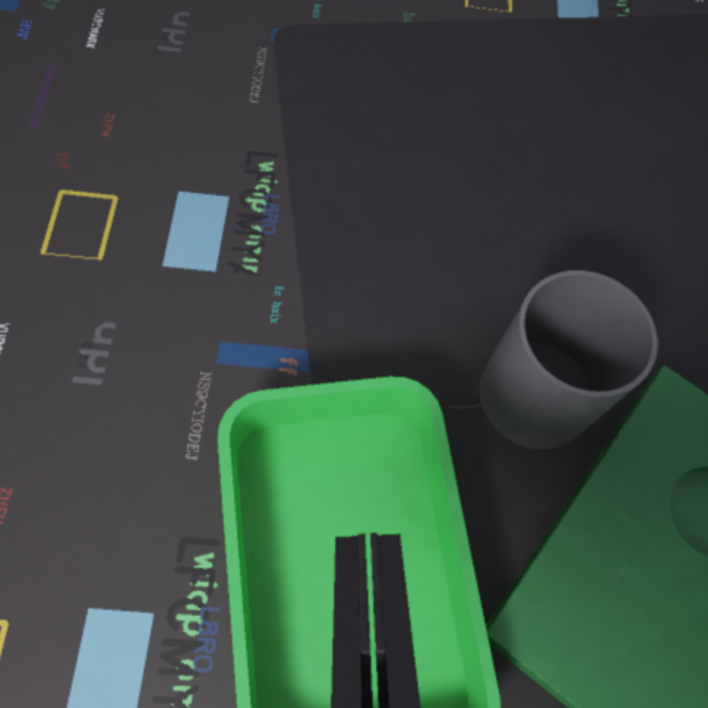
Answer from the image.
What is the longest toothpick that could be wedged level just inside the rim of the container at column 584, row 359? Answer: roughly 4.4 cm
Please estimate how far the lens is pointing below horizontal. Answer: roughly 64 degrees
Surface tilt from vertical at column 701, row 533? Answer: roughly 90 degrees
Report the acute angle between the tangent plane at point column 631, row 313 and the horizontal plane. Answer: roughly 90 degrees
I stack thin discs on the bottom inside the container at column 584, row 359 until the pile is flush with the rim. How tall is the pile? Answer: roughly 5.3 cm
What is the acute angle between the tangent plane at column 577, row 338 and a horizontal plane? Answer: roughly 90 degrees
